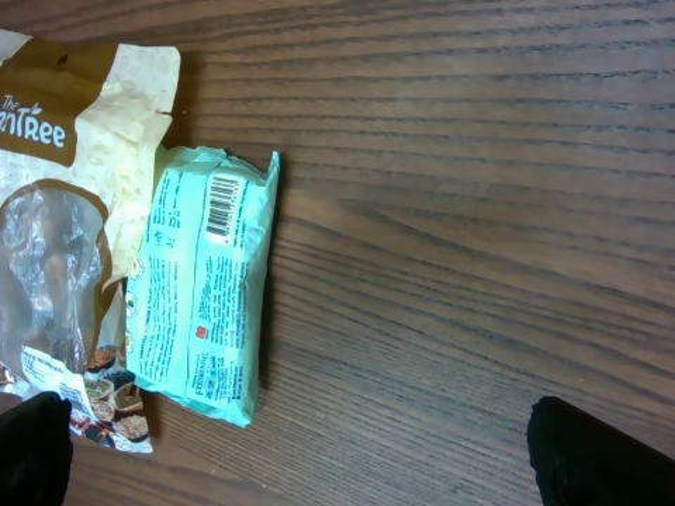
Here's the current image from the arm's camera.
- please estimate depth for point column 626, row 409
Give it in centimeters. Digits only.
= 17.4
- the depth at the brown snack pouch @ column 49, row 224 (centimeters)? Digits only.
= 21.3
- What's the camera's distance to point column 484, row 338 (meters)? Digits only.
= 0.186
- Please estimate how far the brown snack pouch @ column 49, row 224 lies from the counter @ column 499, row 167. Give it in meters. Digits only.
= 0.205
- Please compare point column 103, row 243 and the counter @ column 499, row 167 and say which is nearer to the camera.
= counter @ column 499, row 167
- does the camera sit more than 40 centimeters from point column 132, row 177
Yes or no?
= No
